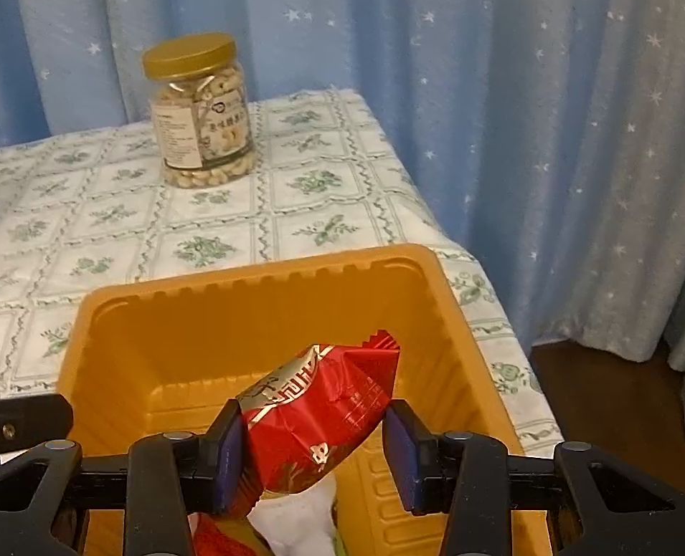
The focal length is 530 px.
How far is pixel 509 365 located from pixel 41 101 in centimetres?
74.5

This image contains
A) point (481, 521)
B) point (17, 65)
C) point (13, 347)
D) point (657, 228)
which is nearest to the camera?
point (481, 521)

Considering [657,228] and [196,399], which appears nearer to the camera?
[196,399]

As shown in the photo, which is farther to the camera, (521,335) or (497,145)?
(521,335)

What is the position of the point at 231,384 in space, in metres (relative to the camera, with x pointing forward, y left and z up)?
(0.324, 0.068, -0.066)

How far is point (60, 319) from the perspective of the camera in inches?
14.73

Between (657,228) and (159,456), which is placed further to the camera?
(657,228)

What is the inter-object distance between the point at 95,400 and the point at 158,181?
327 millimetres

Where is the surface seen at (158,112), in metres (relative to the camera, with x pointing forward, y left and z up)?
(0.481, 0.175, 0.161)

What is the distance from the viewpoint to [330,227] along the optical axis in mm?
440

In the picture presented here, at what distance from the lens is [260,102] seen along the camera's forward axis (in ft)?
2.266

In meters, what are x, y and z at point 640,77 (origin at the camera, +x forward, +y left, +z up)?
(0.871, -0.576, 0.386)

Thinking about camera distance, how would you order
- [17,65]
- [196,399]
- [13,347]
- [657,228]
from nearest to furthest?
[196,399] → [13,347] → [17,65] → [657,228]

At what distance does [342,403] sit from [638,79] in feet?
3.364

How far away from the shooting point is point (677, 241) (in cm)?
102.0

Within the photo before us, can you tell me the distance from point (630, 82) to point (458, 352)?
90.5 cm

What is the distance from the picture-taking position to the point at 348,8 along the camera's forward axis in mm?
670

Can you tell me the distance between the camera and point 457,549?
0.202 feet

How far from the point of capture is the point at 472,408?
23.0 cm

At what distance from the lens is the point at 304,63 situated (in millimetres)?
713

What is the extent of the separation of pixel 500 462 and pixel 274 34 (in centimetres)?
72.3

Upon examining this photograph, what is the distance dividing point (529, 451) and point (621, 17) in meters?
0.832

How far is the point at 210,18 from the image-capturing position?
2.315 feet
